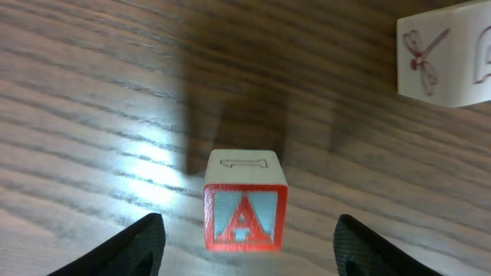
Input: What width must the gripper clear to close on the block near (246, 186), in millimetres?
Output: Maybe 29 millimetres.
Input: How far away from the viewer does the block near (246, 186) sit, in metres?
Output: That's 0.086 metres.
